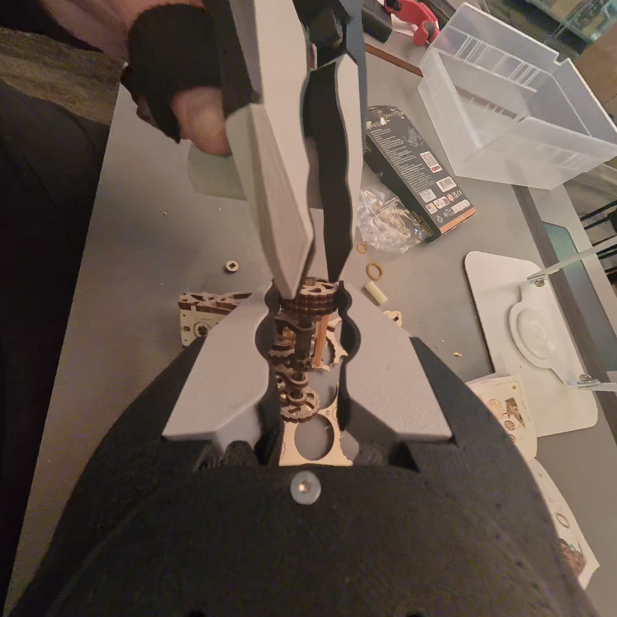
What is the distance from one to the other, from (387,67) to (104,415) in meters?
0.60

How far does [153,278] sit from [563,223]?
2.183ft

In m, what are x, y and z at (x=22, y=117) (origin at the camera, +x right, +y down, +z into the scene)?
(-0.232, -0.155, 0.210)

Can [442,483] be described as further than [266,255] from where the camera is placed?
No

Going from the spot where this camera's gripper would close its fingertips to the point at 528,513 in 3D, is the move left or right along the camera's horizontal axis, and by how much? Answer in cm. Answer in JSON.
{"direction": "right", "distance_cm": 4.2}

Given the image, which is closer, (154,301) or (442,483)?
(442,483)

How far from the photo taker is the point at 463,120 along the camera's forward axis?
0.36 metres

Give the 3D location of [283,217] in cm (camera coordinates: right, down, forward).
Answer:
(-0.9, -3.2, 9.2)

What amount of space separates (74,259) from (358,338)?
0.704ft

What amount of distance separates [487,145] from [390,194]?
0.520 feet

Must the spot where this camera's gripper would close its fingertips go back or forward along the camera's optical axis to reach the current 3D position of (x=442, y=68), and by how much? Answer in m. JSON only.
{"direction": "forward", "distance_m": 0.235}

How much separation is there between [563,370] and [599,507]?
145 mm

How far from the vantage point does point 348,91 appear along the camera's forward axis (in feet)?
0.39

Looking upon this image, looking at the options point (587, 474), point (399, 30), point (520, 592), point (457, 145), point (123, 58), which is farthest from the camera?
point (399, 30)

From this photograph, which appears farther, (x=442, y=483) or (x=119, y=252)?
(x=119, y=252)

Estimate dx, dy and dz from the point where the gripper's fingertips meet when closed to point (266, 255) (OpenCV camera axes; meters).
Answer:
(-0.017, -0.006, -0.050)

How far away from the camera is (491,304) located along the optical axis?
324 millimetres

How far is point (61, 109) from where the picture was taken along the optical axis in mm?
237

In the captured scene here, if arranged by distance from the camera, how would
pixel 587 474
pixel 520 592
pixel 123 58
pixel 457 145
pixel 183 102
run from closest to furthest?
pixel 520 592 < pixel 183 102 < pixel 123 58 < pixel 587 474 < pixel 457 145

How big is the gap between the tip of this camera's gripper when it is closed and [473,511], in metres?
0.12

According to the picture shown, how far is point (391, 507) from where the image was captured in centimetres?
4.7

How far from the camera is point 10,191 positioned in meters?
0.18

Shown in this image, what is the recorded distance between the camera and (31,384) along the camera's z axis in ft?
0.51

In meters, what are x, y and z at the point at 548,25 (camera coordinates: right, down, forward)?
(3.204, -3.774, 3.452)

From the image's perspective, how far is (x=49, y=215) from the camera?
18.9 cm

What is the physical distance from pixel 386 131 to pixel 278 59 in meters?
0.30

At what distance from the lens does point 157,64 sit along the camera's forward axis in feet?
0.29
